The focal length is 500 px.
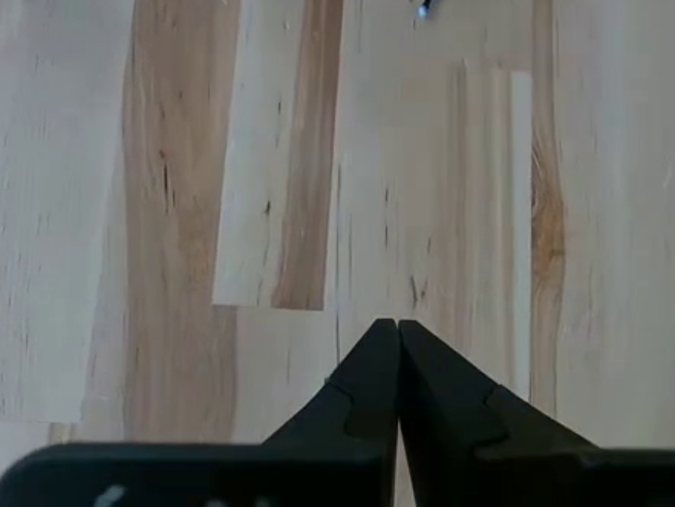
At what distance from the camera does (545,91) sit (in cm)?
22.2

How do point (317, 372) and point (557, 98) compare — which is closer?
point (317, 372)

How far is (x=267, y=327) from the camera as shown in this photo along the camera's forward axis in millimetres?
198

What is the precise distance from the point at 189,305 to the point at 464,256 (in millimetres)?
114

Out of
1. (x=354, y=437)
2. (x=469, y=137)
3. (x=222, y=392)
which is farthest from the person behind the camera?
(x=469, y=137)

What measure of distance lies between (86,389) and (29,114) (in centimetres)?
11.2

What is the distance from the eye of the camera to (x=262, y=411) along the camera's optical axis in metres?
0.193

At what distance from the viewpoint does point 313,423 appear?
0.202 ft

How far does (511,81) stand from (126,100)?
0.547 feet

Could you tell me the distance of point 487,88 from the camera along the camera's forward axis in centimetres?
22.0

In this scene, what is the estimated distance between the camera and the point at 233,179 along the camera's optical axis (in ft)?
0.674

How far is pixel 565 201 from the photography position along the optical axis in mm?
215

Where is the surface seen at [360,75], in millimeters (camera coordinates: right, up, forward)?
(10, 77, 216)

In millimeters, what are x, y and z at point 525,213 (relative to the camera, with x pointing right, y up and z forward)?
(82, 17, 213)

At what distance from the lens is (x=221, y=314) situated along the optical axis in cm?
19.7

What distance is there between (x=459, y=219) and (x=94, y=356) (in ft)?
0.511

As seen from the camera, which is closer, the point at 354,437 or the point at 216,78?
the point at 354,437

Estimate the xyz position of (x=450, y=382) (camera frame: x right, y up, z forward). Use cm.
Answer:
(1.7, -2.0, 7.5)

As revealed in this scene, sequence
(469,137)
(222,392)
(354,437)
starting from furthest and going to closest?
(469,137) > (222,392) > (354,437)

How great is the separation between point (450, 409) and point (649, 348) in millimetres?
187

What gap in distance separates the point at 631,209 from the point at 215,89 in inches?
7.48

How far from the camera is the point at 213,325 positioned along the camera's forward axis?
0.196 metres
